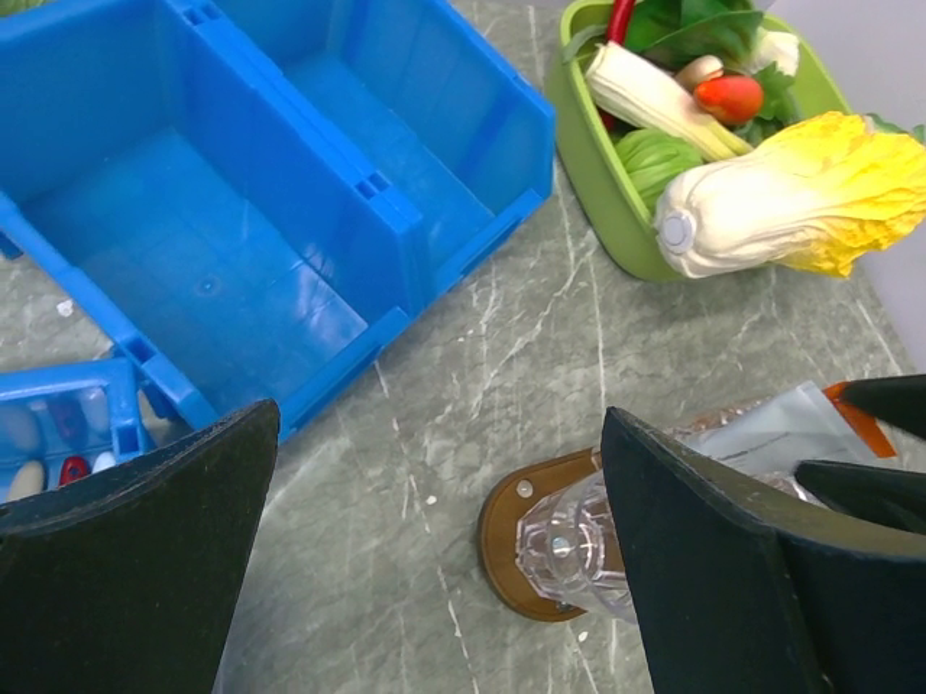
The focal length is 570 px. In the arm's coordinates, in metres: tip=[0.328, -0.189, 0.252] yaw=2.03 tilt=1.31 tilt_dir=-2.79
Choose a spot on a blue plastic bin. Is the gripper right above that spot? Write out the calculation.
Blue plastic bin: pixel (217, 217)
Going straight down, the gripper lands at: (312, 517)
Gap right in the image ~ -0.088 m
Gap up in the image ~ 0.195 m
Image right, in the arm's axes = (cos(yaw), sin(yaw)) = (cos(2.03), sin(2.03)) = (-0.443, 0.896)
Image up, in the arm's axes = (-sin(yaw), cos(yaw)) = (-0.896, -0.443)
Move = gap right * image right + gap up * image up = -0.088 * (-0.443, 0.896) + 0.195 * (-0.896, -0.443) = (-0.136, -0.165) m
Goal = tip + move = (0.328, -0.189) + (-0.136, -0.165) = (0.192, -0.354) m
Distance to move = sqrt((-0.136)**2 + (-0.165)**2) = 0.214 m
Lined up (within 0.02 m)? 0.214 >= 0.02, so no
